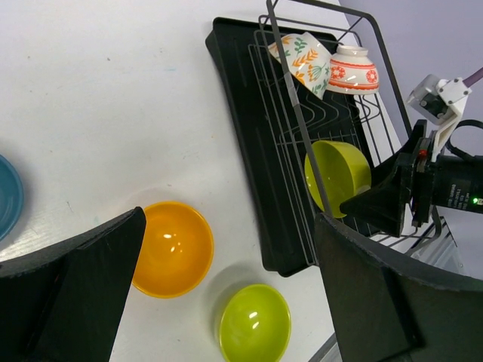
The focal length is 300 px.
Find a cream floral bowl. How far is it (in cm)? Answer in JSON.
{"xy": [307, 56], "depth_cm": 40.5}
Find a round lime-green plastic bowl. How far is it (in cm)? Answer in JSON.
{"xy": [255, 323], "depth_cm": 42.0}
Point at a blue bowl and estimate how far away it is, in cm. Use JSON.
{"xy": [12, 197], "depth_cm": 30.3}
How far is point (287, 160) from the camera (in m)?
0.50
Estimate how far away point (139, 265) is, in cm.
34.9
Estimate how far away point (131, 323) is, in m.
0.36
